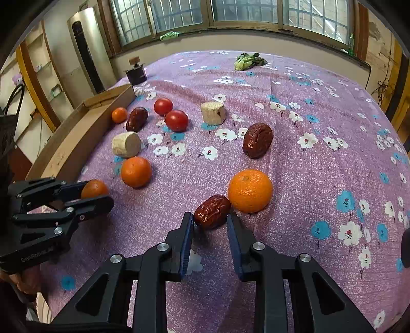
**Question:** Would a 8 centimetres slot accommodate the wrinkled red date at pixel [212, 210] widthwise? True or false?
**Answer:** True

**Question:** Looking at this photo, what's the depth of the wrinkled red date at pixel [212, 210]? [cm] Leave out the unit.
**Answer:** 11.9

